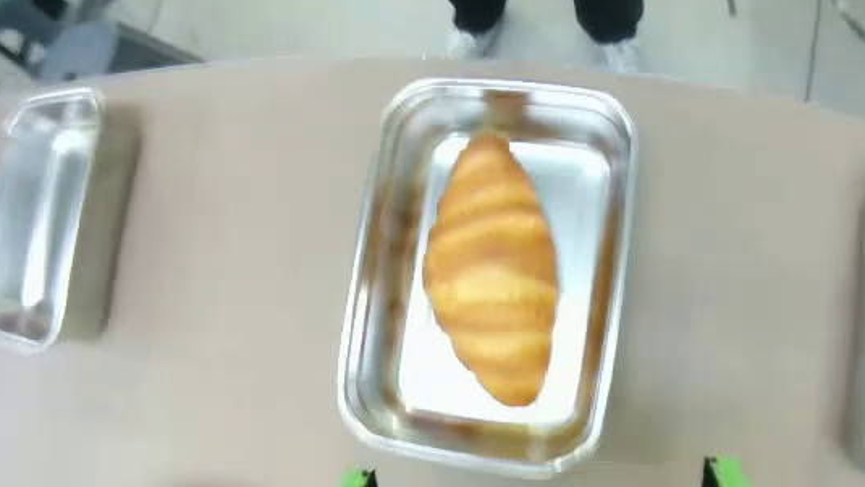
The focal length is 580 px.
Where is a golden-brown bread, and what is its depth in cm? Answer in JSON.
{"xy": [489, 261], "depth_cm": 27.1}
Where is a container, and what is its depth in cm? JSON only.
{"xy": [409, 398], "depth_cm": 32.1}
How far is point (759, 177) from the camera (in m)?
0.306
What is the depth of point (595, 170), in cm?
30.9
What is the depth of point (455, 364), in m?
0.321
